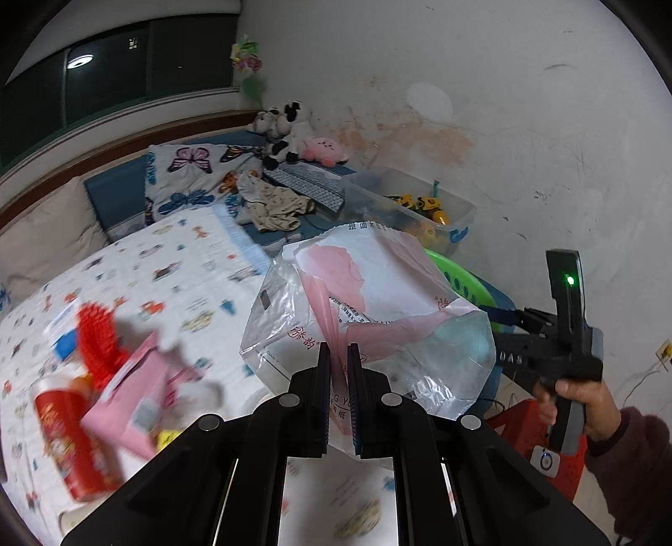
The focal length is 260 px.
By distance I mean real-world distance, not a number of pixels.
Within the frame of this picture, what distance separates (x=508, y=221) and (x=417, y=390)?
91.7cm

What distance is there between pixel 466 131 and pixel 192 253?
92.8 cm

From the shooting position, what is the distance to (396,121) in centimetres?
89.1

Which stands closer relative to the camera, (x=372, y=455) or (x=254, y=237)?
(x=372, y=455)

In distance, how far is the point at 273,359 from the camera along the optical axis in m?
0.130

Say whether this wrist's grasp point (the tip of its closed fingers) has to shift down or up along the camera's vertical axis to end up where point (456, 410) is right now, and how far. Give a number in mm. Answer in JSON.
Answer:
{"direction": "down", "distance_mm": 28}

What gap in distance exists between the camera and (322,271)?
13.5 centimetres

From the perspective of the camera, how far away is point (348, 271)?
0.133 metres

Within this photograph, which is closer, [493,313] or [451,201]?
[493,313]

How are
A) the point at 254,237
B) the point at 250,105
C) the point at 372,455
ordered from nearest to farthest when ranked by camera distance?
1. the point at 372,455
2. the point at 254,237
3. the point at 250,105

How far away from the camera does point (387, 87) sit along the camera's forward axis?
830 millimetres

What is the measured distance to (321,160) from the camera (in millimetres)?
1122

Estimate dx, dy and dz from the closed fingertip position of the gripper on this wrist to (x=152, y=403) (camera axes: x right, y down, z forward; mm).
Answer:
(-157, 66, 34)

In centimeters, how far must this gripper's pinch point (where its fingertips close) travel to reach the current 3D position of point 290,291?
4.0

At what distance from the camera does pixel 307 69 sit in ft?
3.354

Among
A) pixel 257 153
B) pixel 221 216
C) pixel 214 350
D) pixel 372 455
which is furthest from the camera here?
pixel 257 153

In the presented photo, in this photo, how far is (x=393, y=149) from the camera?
3.189ft

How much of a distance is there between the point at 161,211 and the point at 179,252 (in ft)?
2.424

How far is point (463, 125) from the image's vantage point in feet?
2.340

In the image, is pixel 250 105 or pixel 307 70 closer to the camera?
pixel 307 70

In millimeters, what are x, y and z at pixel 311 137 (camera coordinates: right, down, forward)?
(-121, -736, 1136)

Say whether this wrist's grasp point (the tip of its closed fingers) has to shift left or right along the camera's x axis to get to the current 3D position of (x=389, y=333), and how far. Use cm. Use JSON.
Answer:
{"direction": "right", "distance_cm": 2.6}

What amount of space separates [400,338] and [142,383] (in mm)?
216

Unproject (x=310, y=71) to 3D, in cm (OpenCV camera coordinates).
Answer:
(-13.4, -114.0, 101.9)

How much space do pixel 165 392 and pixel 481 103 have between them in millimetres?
1071

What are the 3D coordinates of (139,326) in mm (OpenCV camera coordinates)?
(-265, 55, 273)

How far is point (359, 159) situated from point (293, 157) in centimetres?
31.8
